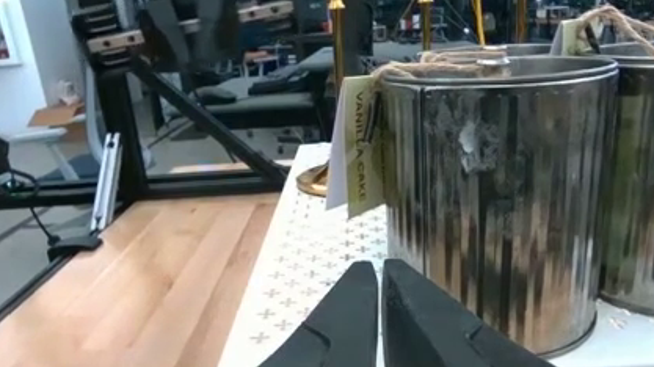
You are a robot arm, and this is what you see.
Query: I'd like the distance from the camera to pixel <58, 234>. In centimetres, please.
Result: approximately 66.9 cm
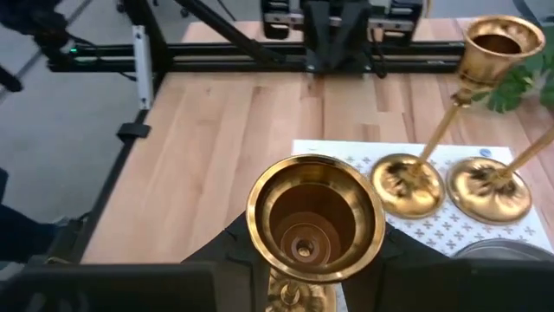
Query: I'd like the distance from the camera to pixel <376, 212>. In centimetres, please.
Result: approximately 7.3 cm
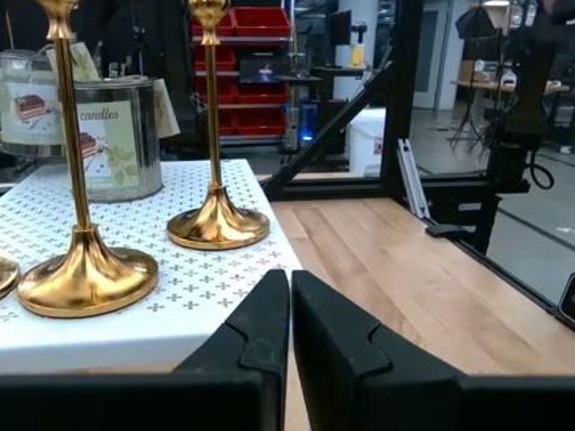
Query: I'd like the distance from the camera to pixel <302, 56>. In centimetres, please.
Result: approximately 366.4 cm
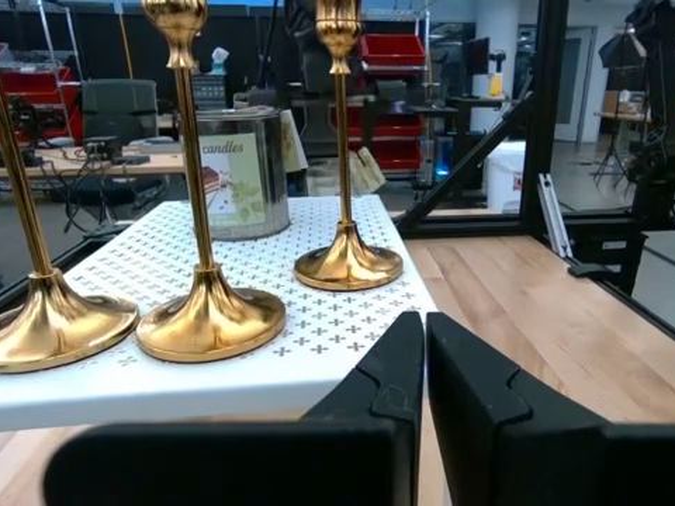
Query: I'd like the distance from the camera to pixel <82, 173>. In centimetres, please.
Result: approximately 195.6 cm
